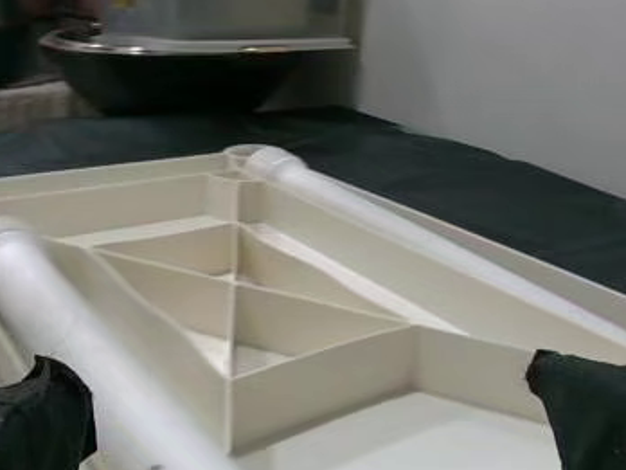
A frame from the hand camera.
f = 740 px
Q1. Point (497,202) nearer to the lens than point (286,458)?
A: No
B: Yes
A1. A

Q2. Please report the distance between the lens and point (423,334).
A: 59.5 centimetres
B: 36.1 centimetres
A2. B

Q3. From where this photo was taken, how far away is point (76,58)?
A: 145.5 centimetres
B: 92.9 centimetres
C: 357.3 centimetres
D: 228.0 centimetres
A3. B

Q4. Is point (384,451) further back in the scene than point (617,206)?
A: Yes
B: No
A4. B

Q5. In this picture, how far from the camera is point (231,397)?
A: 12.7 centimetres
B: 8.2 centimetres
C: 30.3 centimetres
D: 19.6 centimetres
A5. C

